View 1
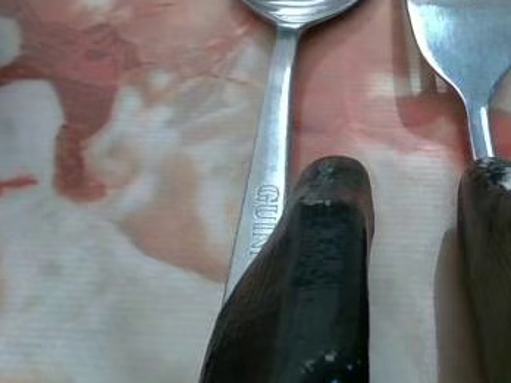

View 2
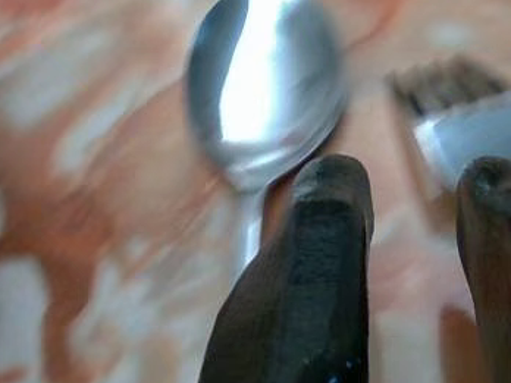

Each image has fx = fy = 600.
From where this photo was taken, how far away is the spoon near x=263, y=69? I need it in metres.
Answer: 0.134 m
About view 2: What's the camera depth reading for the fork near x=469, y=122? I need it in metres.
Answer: 0.127 m
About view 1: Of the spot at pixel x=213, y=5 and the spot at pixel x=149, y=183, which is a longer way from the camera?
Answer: the spot at pixel x=213, y=5
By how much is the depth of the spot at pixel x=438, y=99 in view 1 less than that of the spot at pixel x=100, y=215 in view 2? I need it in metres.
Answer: 0.029 m
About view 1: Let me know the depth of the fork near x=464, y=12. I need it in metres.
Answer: 0.126 m
